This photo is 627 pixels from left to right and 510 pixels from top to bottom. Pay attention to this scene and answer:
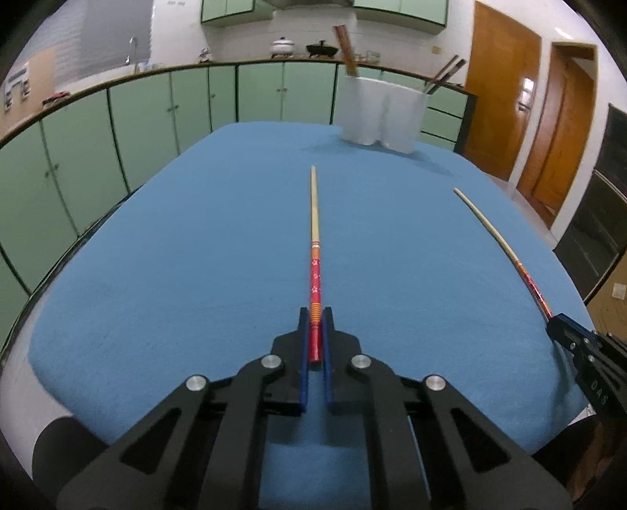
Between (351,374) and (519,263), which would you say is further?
(519,263)

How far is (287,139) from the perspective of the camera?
376 millimetres

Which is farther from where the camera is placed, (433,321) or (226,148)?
(226,148)

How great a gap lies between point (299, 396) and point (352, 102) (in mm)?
415

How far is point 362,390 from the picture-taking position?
0.223ft

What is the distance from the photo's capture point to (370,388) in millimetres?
65

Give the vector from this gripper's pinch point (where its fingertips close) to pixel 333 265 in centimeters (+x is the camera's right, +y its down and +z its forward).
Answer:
(1.3, -2.9, 3.6)

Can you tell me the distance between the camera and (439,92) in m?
1.43

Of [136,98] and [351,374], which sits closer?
[351,374]

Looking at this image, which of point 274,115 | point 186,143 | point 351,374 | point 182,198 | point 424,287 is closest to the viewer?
point 351,374

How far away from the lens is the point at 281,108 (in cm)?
189.1

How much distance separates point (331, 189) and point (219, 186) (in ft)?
0.40

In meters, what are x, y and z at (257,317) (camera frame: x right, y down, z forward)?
(-0.033, 0.034, 0.132)

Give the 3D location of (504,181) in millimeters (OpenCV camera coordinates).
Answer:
(2258, -901, 2115)

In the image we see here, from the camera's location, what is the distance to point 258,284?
14.9cm

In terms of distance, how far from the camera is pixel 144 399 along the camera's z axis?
84 millimetres

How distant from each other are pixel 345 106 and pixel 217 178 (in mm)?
254

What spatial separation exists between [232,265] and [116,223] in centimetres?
16.1

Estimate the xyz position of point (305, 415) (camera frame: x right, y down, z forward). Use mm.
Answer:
(-4, 73, 94)

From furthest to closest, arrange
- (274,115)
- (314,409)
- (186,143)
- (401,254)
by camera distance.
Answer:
(274,115), (186,143), (401,254), (314,409)

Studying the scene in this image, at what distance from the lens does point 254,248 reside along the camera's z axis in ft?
0.57

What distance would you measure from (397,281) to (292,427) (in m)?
0.11

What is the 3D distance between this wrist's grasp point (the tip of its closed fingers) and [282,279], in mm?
37

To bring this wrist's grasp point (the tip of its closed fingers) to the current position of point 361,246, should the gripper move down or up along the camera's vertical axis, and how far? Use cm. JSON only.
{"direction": "up", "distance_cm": 4.3}

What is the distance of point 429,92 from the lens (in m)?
0.30

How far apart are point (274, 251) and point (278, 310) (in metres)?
0.05

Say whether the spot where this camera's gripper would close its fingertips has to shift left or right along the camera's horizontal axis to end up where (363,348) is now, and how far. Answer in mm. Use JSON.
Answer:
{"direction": "right", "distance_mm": 27}
